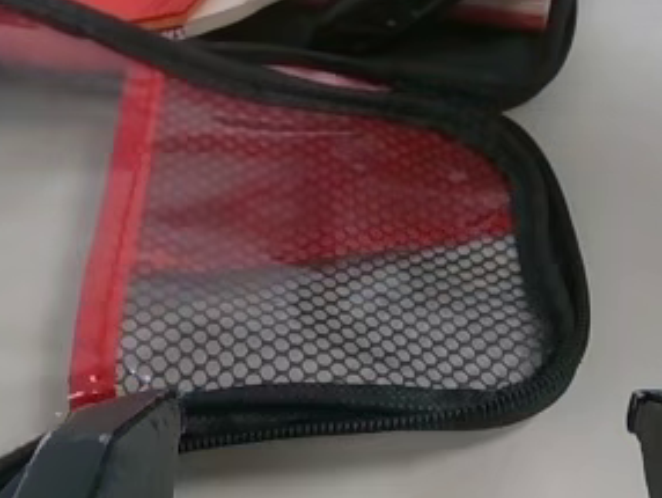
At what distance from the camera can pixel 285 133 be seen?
277 mm

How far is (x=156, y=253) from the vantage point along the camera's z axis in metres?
0.239

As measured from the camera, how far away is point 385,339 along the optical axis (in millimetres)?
224

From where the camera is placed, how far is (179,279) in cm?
23.3

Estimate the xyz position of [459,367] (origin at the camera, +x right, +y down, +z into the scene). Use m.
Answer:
(0.031, 0.029, 0.220)

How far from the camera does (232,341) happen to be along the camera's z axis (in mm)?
219

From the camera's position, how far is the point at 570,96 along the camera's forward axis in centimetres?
32.3

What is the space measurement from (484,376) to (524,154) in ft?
0.270

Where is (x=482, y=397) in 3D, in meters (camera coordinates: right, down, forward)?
(0.035, 0.035, 0.210)

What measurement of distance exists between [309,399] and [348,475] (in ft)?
0.075

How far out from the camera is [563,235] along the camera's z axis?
0.252m

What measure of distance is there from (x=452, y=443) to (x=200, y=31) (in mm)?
161

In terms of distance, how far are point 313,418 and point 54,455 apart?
132 millimetres

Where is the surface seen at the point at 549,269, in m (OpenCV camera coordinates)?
(0.058, 0.006, 0.241)

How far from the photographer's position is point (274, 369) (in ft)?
0.702

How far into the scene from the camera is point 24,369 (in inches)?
9.34
